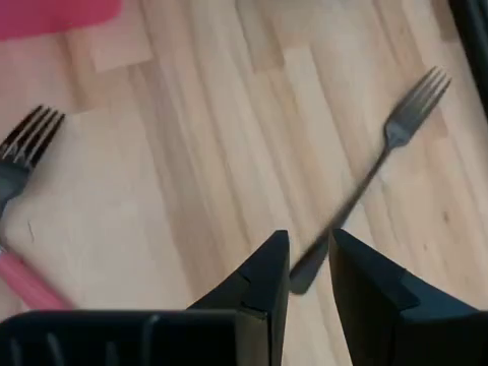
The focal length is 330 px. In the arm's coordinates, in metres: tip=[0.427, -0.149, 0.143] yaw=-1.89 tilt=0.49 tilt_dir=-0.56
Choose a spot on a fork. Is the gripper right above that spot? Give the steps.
Fork: at (416, 106)
Where the gripper would land: (271, 231)
Error right in the picture ≈ 0.118 m
Error up in the picture ≈ 0.101 m
Picture right, in the arm's axes = (cos(yaw), sin(yaw)) = (cos(-1.89), sin(-1.89)) = (-0.314, -0.949)
Picture up, in the arm's axes = (-sin(yaw), cos(yaw)) = (0.949, -0.314)
Move = error right · picture right + error up · picture up = 0.118 · (-0.314, -0.949) + 0.101 · (0.949, -0.314) = (0.059, -0.144) m
Goal = tip + move = (0.427, -0.149) + (0.059, -0.144) = (0.486, -0.293) m
Distance to move = √(0.059² + (-0.144)²) = 0.156 m
Lined up (within 0.02 m)? 0.156 ≥ 0.02, so no
